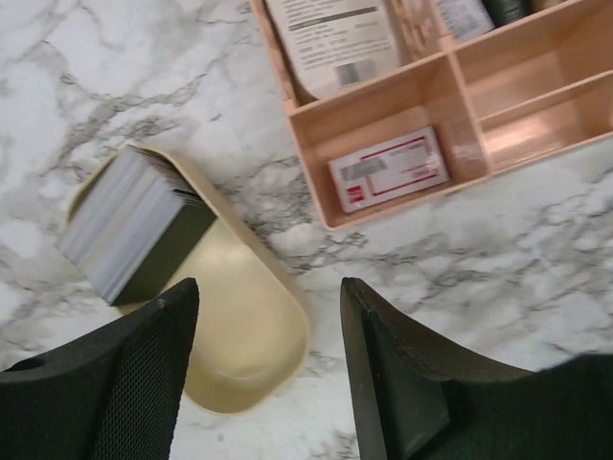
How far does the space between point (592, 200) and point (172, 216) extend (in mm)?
265

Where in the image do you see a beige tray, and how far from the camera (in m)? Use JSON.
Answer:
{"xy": [253, 334], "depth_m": 0.303}

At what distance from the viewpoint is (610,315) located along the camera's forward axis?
272 millimetres

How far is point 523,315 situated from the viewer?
27.9 centimetres

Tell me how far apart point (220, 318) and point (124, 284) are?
0.251 feet

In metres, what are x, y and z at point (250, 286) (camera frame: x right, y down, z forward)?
(-0.041, 0.041, 0.301)

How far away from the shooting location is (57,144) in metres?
0.322

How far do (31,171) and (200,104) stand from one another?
154 mm

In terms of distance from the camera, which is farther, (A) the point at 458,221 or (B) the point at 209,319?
(B) the point at 209,319

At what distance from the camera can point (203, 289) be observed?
306 mm

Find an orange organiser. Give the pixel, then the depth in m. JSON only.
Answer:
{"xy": [454, 105], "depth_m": 0.212}

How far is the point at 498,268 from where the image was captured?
280 mm

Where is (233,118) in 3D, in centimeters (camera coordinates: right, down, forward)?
(-5.4, -8.1, 30.1)

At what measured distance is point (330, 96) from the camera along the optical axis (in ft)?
0.665

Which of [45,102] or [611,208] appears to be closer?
[611,208]

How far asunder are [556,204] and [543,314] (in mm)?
73

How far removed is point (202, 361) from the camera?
0.302m

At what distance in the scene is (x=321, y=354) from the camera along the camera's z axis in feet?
0.981

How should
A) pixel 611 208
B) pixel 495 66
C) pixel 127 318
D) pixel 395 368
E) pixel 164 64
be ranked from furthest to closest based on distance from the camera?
pixel 164 64
pixel 611 208
pixel 495 66
pixel 127 318
pixel 395 368
